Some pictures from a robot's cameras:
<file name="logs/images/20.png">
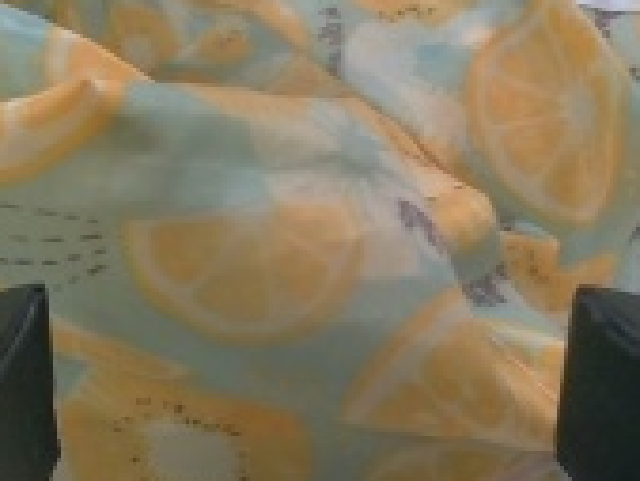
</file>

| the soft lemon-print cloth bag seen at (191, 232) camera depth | 0.117 m. |
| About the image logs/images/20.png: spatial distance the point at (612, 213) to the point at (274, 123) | 0.093 m. |
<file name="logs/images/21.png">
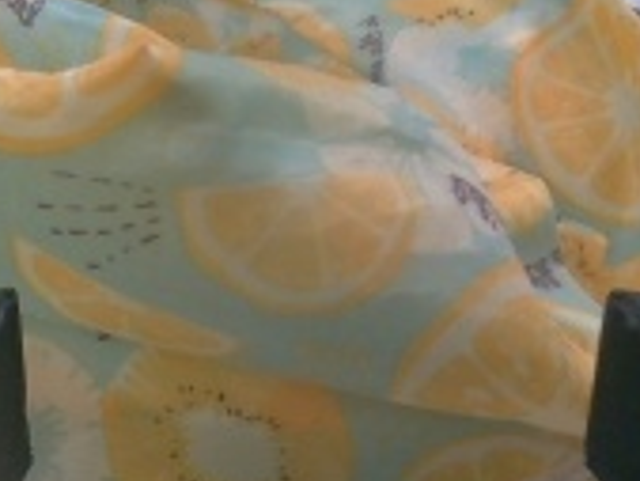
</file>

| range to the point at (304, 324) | 0.128 m. |
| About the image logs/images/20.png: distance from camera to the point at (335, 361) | 0.119 m. |
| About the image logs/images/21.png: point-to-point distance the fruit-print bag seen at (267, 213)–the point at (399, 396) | 0.037 m. |
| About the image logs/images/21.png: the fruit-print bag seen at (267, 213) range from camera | 0.122 m. |
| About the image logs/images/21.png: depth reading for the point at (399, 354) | 0.130 m. |
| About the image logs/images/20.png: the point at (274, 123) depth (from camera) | 0.117 m. |
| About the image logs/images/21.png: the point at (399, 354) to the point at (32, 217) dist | 0.061 m. |
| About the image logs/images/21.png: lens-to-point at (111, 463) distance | 0.153 m. |
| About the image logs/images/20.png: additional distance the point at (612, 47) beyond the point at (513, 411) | 0.075 m. |
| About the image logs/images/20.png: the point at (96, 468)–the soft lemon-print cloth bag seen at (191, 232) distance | 0.062 m. |
